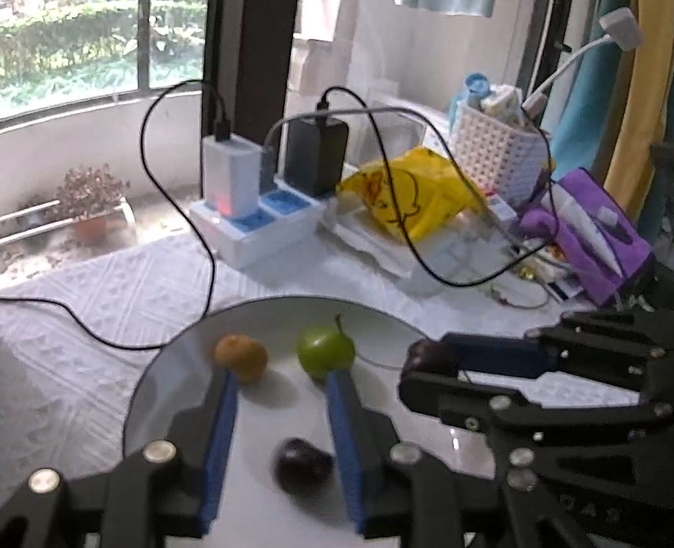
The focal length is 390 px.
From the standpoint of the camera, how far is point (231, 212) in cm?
28.9

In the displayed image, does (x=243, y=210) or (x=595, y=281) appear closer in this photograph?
(x=243, y=210)

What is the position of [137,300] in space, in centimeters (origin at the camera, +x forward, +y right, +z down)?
(24.0, -13.6, 1.8)

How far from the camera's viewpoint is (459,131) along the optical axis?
0.416 meters

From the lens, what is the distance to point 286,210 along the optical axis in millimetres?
316

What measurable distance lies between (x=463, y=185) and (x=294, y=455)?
0.914ft

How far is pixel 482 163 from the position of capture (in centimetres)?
40.3

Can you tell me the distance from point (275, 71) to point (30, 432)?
37.0cm

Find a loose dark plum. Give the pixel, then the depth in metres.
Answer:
(303, 463), 0.150 metres

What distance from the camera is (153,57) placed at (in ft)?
4.763

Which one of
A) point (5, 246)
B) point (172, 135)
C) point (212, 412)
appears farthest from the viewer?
point (172, 135)

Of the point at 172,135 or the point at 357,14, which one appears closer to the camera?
the point at 172,135

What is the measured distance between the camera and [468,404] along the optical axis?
0.442 ft

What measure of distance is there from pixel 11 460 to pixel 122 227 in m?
1.510

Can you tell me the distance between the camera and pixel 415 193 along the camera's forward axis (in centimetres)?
30.7

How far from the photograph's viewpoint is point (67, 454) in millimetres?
145

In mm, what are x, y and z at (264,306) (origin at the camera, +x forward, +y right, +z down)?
(223, -42, 19)

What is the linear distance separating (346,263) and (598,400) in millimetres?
241
